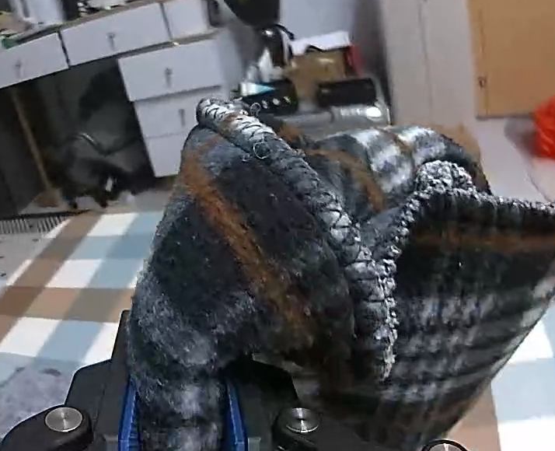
Operator: Verify: the spot at pixel column 75, row 19 has smaller depth from the camera than the spot at pixel column 112, row 93.
Options: Yes | No
Robot: Yes
Operator: Work out how far the spot at pixel column 356, row 358 is from the camera's viewpoint.
Options: 0.09 m | 0.16 m
Robot: 0.09 m
Operator: The spot at pixel column 15, row 159 is further than the spot at pixel column 41, row 295 by how much?
Options: 2.14 m | 1.21 m | 0.39 m | 0.68 m
Robot: 1.21 m
Operator: What is the distance between the camera and the spot at pixel column 11, row 201?
Options: 1.23 m | 1.73 m | 0.62 m | 0.87 m
Robot: 1.73 m
Operator: Depth estimate for the spot at pixel column 155, row 428, please.
Options: 0.09 m | 0.05 m
Robot: 0.09 m
Operator: Can you estimate how far the spot at pixel column 15, row 159 is from the spot at pixel column 112, row 93?
Options: 0.23 m | 0.49 m
Robot: 0.49 m
Operator: How far does the spot at pixel column 75, row 19 sit from the spot at pixel column 41, row 295?
Options: 0.58 m | 4.90 m | 2.40 m | 1.18 m
Robot: 1.18 m
Operator: what's the real distance the spot at pixel column 11, row 201 to the spot at pixel column 356, row 358
Options: 1.97 m | 3.77 m | 1.03 m
Robot: 1.97 m
